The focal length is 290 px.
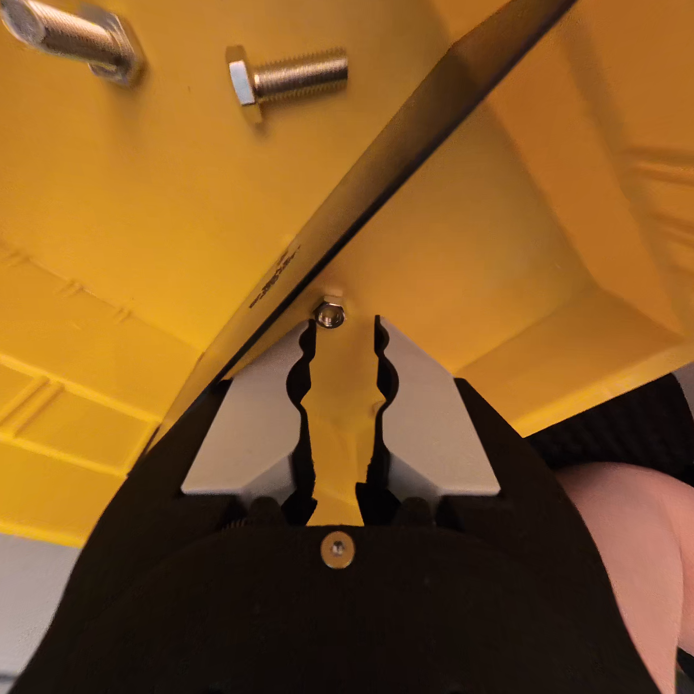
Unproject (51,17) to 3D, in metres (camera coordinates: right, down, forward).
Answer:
(-0.070, -0.078, 0.069)

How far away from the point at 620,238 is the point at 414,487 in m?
0.12

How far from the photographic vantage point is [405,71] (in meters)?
0.10

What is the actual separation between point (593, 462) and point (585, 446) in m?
0.03

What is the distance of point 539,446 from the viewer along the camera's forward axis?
0.22 meters

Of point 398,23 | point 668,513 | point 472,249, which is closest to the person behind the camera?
point 398,23

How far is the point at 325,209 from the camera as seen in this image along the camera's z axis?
110 millimetres

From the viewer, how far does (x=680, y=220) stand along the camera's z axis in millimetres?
78

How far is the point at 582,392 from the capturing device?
135mm

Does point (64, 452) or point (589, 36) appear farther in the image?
point (64, 452)

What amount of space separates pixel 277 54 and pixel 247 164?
0.04 m

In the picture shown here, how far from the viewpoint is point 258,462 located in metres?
0.07

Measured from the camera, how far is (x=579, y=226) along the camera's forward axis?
0.402 ft

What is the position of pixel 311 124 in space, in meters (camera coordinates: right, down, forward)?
(-0.013, -0.084, 0.110)

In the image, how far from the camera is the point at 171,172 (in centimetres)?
11.9

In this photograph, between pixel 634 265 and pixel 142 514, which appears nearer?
pixel 142 514

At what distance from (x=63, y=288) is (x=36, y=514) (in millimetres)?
103

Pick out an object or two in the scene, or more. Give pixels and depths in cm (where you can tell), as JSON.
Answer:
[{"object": "yellow bin", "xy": [469, 262], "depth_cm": 14.5}, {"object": "black divider", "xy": [394, 165]}, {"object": "small silver nut", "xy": [330, 316], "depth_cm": 15.5}]
